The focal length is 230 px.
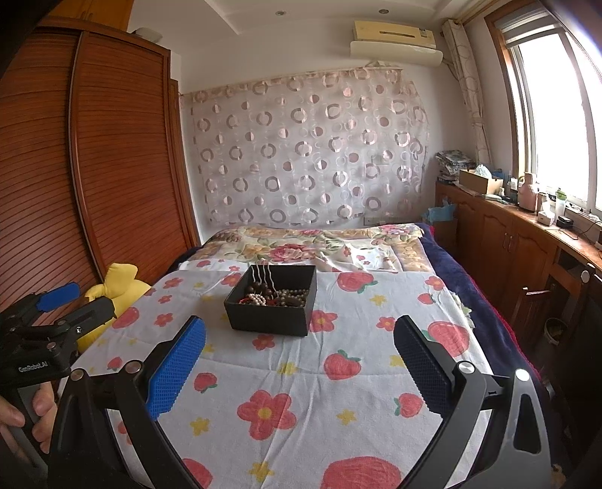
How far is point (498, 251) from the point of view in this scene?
1.071 meters

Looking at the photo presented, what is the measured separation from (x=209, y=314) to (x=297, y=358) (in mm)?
200

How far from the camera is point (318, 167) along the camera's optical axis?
202.4 cm

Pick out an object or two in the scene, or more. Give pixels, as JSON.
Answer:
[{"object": "box", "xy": [271, 305]}]

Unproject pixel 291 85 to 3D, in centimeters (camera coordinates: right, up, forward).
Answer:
(-7.7, 154.4, 171.0)

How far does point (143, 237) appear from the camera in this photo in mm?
980

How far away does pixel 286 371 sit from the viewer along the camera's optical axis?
280mm

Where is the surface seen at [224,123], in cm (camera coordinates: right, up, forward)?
(-73.4, 126.8, 190.4)

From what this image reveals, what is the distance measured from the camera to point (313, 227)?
7.445ft

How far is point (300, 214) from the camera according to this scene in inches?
87.76

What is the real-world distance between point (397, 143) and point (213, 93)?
1.835 m

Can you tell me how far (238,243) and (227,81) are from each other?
1.715 meters

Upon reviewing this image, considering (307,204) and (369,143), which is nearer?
(369,143)

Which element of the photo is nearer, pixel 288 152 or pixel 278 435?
pixel 278 435

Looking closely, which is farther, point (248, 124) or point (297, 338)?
point (248, 124)

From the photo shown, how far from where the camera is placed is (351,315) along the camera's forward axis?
370 millimetres

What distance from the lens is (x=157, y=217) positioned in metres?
1.099

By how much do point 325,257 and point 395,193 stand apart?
1.310 m
